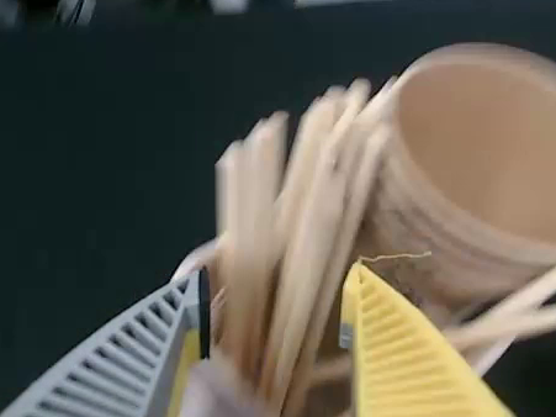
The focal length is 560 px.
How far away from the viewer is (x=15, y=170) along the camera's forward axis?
1.100 ft

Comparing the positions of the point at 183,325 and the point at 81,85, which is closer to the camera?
the point at 183,325

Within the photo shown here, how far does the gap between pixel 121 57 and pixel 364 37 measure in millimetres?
197

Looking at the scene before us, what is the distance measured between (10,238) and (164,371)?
0.255m

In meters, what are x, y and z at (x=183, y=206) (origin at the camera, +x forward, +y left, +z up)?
(0.348, 0.059, 0.001)

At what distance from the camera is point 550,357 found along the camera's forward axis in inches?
14.10

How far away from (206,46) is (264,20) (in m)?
0.058

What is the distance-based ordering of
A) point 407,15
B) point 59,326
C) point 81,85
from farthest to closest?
point 407,15
point 81,85
point 59,326

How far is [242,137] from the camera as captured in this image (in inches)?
15.13

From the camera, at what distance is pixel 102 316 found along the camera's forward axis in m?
0.304

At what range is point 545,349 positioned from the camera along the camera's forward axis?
35.9 cm

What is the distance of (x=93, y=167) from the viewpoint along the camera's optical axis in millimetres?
348

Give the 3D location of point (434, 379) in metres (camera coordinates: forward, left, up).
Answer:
(0.095, -0.025, -0.028)

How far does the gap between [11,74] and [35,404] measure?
1.126 ft

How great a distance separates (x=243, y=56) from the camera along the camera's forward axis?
0.422m

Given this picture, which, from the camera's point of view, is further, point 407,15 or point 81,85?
point 407,15

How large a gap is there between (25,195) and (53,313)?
78 mm

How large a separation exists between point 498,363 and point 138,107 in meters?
0.279

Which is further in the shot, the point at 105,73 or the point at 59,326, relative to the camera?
the point at 105,73

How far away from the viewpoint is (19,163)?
13.34 inches

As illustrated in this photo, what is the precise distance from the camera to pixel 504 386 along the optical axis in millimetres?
341

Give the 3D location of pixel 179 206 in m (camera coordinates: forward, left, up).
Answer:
(0.347, 0.062, 0.001)

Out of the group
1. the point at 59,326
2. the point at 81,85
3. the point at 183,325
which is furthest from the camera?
the point at 81,85
